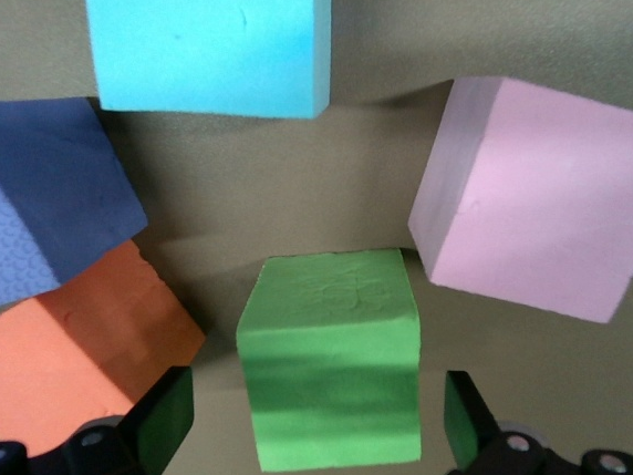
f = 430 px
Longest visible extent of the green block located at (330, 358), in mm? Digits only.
83
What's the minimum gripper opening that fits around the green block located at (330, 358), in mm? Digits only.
59
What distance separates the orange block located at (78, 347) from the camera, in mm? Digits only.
144
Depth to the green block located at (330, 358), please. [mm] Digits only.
141
